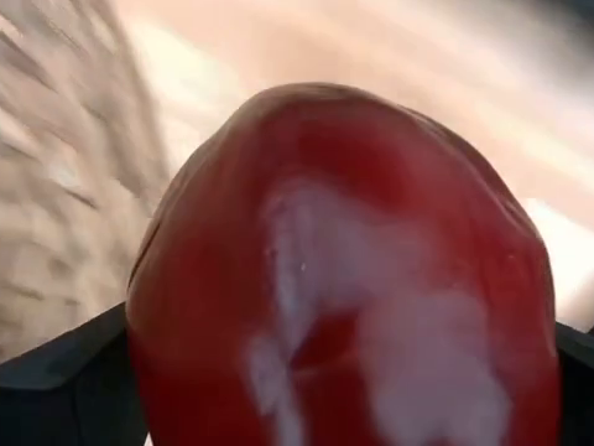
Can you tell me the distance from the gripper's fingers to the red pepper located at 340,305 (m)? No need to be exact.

Approximately 0.05 m.

